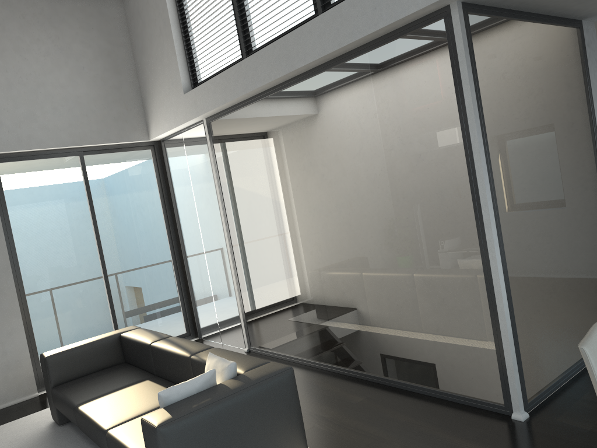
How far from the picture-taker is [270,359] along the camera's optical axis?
5.52 meters

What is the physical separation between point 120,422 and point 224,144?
3.06 metres

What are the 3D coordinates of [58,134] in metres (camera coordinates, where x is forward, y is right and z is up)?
(6.02, -2.79, 1.04)

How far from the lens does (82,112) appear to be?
20.3 ft

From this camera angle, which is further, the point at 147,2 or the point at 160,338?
the point at 147,2

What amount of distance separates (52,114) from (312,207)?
3.46 m

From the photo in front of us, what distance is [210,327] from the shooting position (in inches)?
262

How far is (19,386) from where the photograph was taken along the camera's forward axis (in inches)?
221

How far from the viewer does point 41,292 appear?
590 centimetres

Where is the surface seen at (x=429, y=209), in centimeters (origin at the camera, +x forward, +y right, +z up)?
(365, 93, 10)

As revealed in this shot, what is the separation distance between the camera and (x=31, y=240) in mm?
5871

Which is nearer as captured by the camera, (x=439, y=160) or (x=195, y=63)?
(x=439, y=160)

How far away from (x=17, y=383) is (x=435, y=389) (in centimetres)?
445

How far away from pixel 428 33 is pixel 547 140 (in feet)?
4.10

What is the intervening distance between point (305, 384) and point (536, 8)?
353 centimetres

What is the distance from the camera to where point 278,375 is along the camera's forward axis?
10.2 feet

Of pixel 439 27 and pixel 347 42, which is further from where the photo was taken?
pixel 347 42

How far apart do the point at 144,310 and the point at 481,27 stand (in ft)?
16.9

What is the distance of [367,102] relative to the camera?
3.93 metres

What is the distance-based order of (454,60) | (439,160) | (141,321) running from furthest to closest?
(141,321), (439,160), (454,60)

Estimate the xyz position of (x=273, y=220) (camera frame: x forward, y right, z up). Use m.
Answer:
(5.14, -0.25, 0.03)

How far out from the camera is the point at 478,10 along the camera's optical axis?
11.0 ft

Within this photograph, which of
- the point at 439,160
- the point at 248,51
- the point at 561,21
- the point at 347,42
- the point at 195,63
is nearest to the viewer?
the point at 439,160
